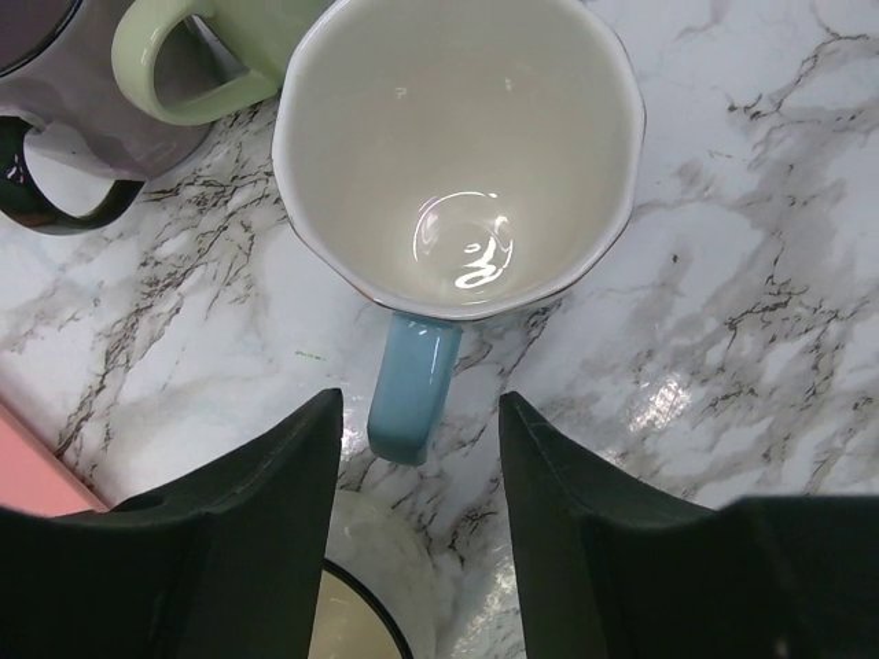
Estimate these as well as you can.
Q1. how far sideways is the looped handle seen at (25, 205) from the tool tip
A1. Approximately 12.4 cm to the left.

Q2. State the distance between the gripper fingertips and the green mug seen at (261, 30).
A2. Distance is 14.1 cm.

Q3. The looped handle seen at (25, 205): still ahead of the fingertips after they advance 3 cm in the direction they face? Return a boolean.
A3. True

